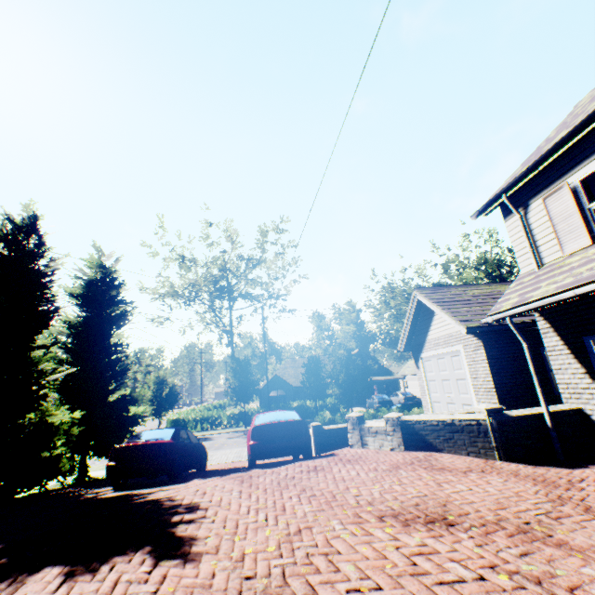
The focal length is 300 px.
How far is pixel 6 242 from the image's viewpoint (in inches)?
438

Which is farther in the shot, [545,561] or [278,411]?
[278,411]

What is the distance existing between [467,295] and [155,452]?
507 inches

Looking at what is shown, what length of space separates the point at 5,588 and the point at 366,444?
24.5ft

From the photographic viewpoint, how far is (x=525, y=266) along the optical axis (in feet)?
27.3

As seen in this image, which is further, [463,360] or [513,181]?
[463,360]

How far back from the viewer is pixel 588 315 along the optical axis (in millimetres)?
6777

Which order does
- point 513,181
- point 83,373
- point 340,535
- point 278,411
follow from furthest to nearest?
point 83,373
point 278,411
point 513,181
point 340,535

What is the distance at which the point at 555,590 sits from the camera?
2738 mm

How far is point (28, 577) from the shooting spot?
3.67 m

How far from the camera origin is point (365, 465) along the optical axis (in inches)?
271

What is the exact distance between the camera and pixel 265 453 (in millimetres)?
8305

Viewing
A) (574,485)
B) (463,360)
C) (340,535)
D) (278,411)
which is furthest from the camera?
(463,360)

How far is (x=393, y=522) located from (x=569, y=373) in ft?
20.8

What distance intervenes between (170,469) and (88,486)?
201 inches

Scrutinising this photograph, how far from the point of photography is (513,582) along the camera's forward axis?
2.87 m

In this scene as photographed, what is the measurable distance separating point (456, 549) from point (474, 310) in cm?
947

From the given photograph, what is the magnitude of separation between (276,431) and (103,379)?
36.4 ft

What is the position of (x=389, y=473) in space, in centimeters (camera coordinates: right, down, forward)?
(187, 359, 607)

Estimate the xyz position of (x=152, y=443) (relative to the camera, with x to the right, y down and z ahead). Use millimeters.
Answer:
(-4302, 4330, 8797)

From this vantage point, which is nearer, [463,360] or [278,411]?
[278,411]

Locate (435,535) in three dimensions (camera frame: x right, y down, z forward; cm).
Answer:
(173, 298, 372)

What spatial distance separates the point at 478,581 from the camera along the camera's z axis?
290 cm
